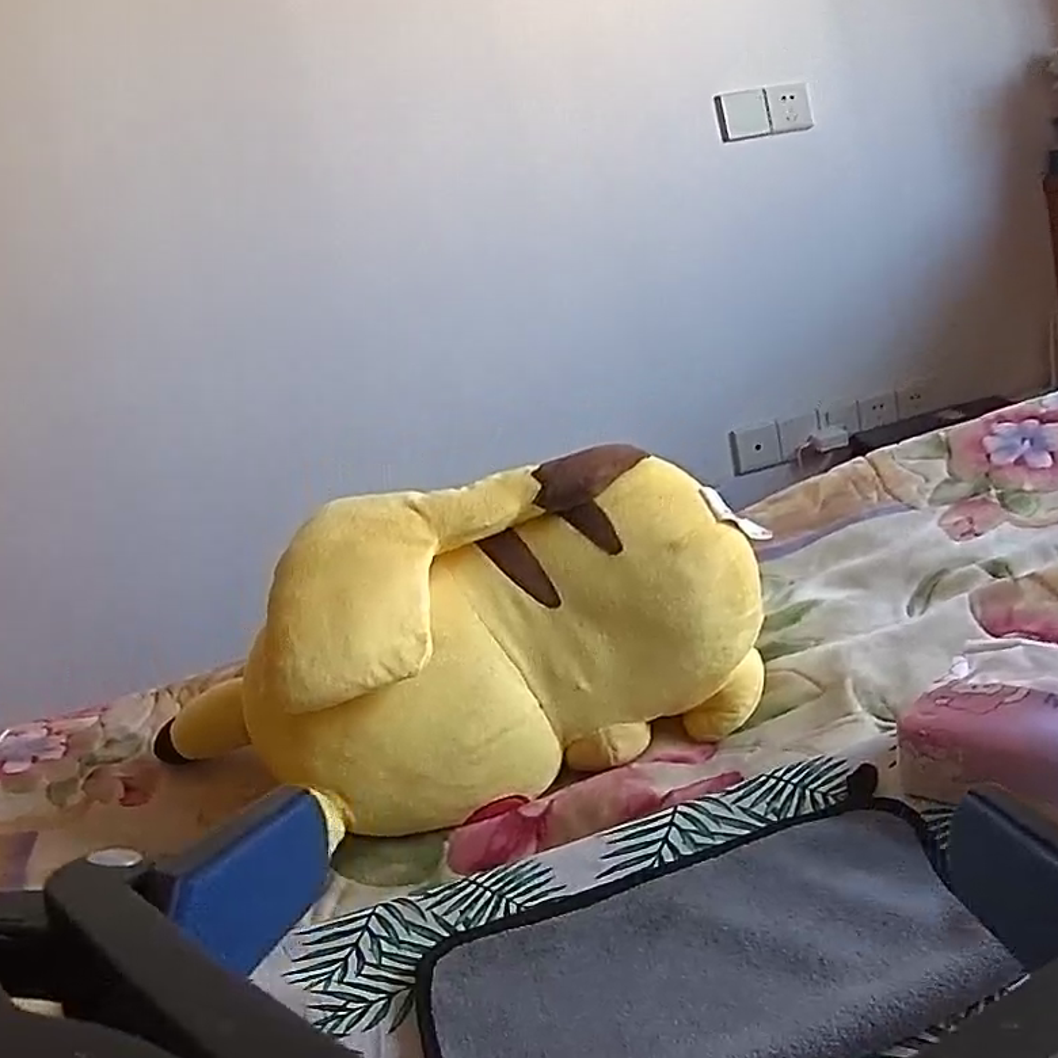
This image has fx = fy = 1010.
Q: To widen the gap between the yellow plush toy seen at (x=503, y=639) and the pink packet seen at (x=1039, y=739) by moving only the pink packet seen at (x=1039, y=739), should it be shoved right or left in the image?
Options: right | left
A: right
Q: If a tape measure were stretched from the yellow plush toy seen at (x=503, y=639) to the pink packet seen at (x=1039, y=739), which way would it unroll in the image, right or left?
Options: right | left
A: right
